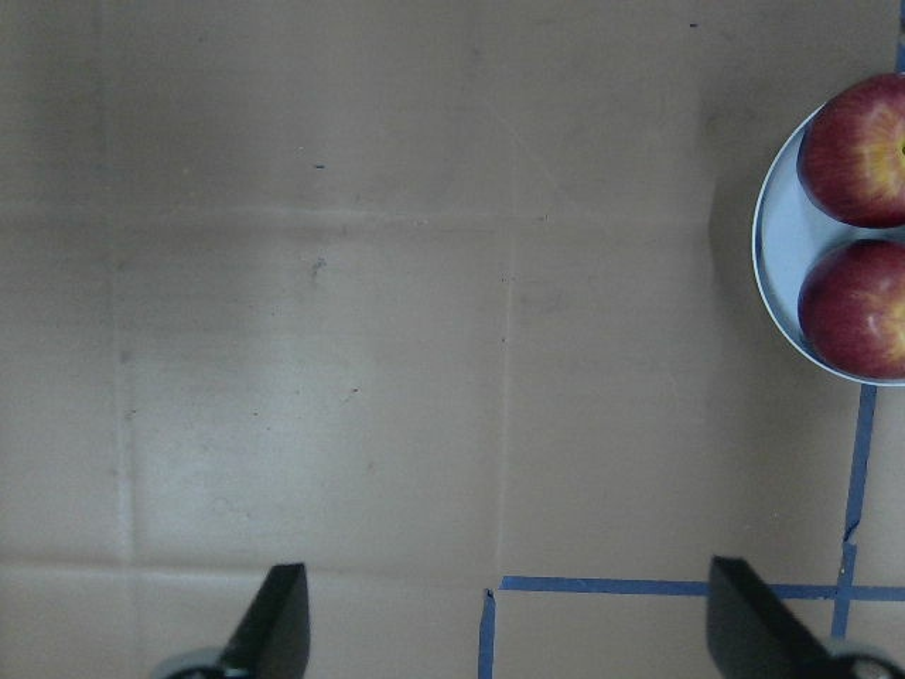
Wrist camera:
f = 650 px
the plate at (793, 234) distance (gripper tips): 32.4 cm
the apple at (853, 142) lateral displacement from the fingertips: 18.8 cm right
vertical fingertip jog to the apple at (853, 142) in wrist frame: 14.2 cm up
